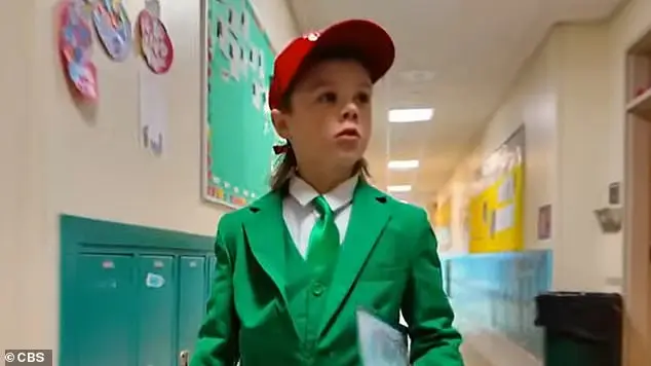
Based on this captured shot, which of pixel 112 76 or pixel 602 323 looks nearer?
pixel 112 76

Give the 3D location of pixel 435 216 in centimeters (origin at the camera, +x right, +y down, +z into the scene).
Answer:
(199, 60, 1265)

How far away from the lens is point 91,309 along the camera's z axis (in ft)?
3.07

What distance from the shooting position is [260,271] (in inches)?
32.1

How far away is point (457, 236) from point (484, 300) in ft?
9.97

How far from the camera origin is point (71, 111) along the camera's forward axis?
0.87m

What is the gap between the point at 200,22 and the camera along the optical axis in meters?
1.56

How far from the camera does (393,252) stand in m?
0.82

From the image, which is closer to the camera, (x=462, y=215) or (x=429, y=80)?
(x=429, y=80)

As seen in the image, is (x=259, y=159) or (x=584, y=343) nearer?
(x=259, y=159)

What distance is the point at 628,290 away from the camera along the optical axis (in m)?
3.45

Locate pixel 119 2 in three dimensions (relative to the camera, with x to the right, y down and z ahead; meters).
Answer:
(-0.30, -0.27, 1.04)

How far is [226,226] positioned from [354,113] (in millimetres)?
209

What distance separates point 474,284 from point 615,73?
146 inches

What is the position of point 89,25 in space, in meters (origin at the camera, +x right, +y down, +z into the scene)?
(-0.31, -0.21, 0.92)

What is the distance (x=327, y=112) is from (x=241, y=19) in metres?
1.24

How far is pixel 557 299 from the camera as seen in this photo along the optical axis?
144 inches

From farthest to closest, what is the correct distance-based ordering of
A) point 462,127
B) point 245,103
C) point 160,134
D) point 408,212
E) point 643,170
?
1. point 462,127
2. point 643,170
3. point 245,103
4. point 160,134
5. point 408,212

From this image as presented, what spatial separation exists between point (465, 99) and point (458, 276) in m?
3.06

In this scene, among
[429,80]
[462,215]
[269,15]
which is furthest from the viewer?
[462,215]

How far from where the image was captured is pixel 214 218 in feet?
5.68

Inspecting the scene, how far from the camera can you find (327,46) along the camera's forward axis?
33.3 inches

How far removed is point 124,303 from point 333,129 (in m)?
0.45
